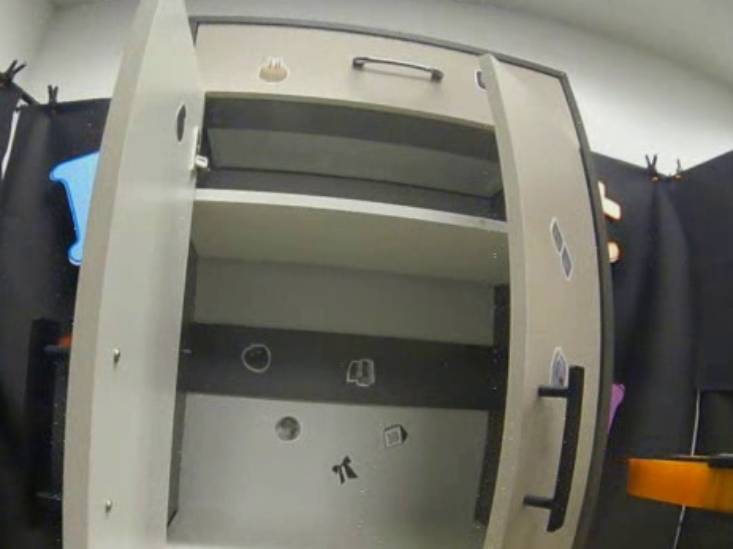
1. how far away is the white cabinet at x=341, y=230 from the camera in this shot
Roughly 61.4 cm
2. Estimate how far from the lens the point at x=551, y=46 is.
Roughly 180.3 cm
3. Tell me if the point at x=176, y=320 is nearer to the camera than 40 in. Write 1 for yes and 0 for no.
1
